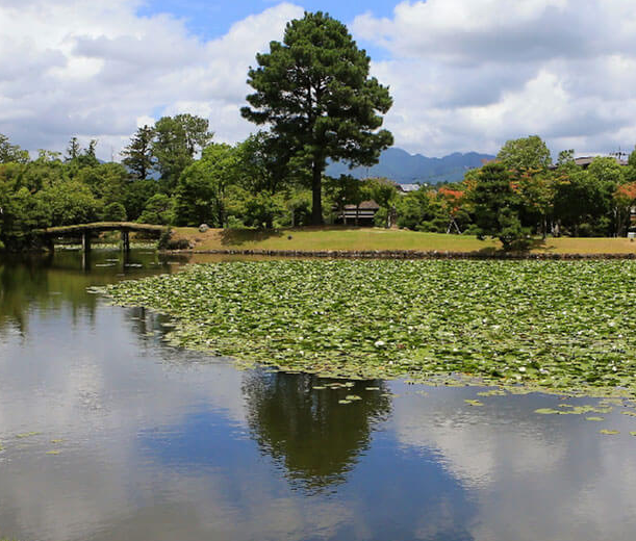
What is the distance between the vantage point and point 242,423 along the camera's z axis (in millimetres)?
10898

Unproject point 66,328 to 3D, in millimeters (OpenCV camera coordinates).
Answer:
(-6550, 1479, 20682)

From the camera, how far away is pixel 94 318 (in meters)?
22.3

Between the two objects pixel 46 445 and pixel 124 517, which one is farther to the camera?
pixel 46 445

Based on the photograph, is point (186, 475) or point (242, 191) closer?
point (186, 475)

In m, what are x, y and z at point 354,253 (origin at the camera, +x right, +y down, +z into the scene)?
(2.20, -1.04, 43.73)

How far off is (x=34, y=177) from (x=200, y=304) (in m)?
43.8

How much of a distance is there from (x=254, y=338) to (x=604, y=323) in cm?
796

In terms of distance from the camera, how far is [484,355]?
13874mm

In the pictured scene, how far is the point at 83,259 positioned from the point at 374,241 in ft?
62.4

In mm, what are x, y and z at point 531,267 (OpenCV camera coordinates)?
(8984, -107, 30522)

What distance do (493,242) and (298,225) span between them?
52.0 feet

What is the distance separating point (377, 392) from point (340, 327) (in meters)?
5.06

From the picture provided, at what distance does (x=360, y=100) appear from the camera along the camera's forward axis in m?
48.4

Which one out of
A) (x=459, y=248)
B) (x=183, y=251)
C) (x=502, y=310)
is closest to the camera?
(x=502, y=310)

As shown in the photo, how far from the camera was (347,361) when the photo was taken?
14094 mm

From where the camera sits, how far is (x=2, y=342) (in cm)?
1858

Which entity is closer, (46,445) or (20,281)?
(46,445)

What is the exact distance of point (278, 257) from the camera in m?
44.8

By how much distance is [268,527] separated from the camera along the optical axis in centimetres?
739

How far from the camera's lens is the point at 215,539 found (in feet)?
23.6

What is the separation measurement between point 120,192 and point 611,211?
46.2 meters

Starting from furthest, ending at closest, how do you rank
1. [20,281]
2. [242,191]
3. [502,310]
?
[242,191]
[20,281]
[502,310]
